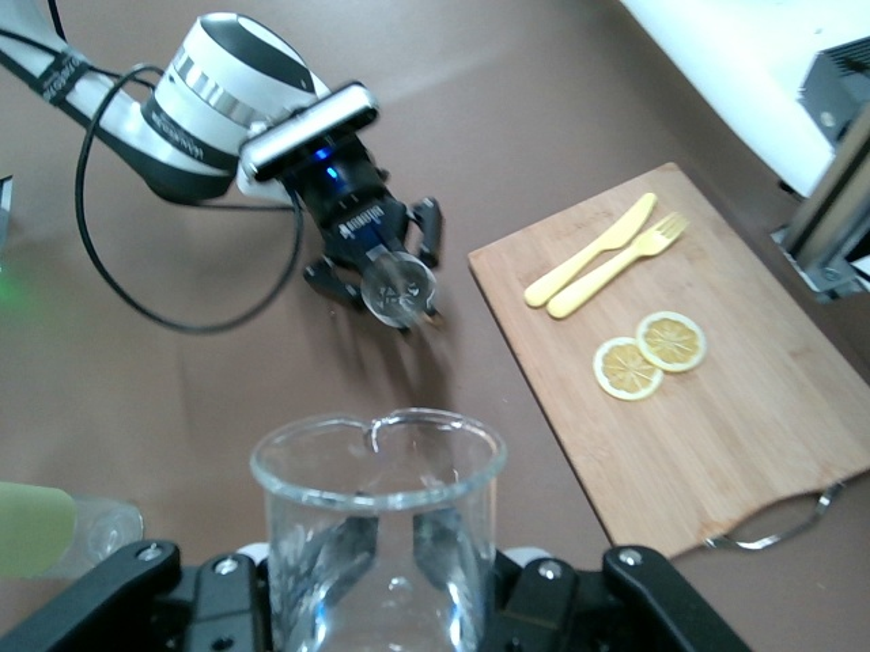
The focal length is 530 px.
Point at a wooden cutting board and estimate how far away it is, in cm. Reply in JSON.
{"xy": [766, 424], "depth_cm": 42.1}
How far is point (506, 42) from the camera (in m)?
0.699
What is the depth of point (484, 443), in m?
0.309
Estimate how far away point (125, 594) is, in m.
0.093
